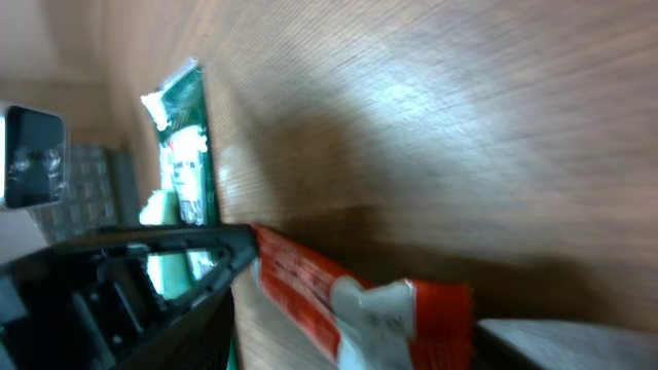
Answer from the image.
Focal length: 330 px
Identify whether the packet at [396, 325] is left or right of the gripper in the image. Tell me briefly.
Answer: Relative to my fingers, the packet at [396, 325] is on my right.
